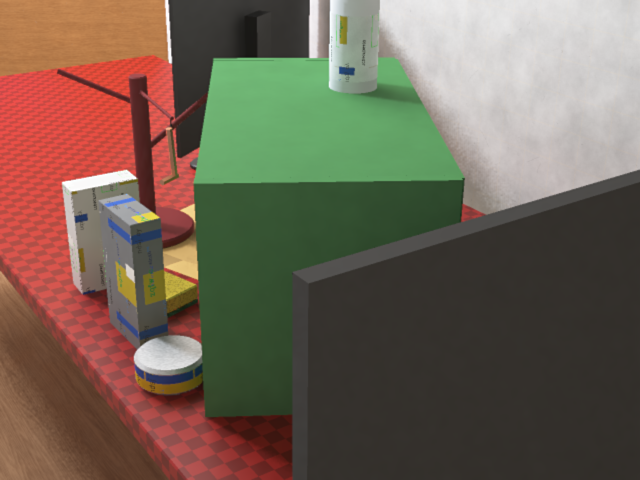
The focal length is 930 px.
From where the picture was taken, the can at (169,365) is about 3.5 ft away.
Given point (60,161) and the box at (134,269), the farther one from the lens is point (60,161).
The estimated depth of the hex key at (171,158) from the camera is 4.2 ft.
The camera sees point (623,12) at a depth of 4.3 ft.
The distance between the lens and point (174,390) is 3.5 ft.
